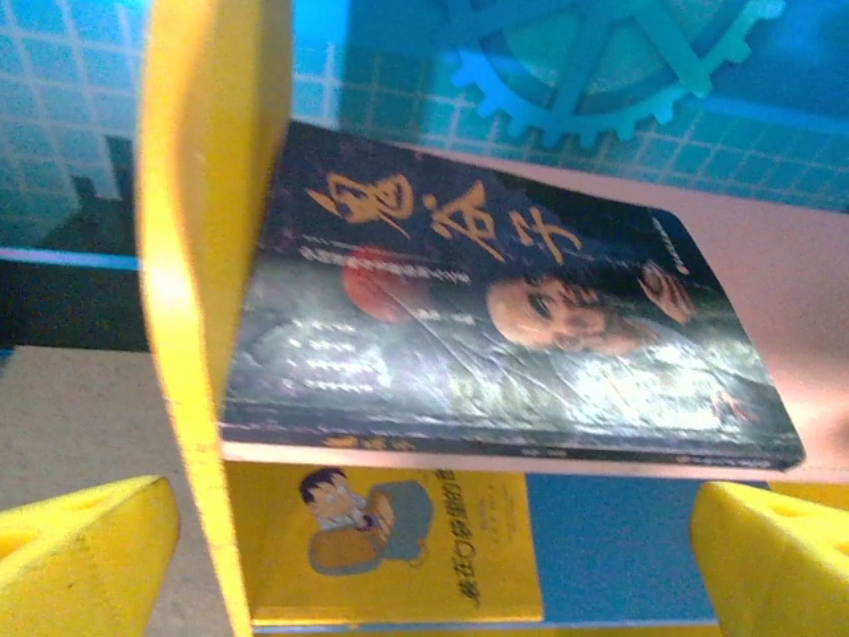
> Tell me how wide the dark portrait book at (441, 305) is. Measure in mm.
209 mm.
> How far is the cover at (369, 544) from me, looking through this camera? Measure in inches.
15.3 in.
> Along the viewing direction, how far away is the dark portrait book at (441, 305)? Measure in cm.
19.9 cm.
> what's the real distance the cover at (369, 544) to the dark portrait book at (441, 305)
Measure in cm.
26.3 cm.
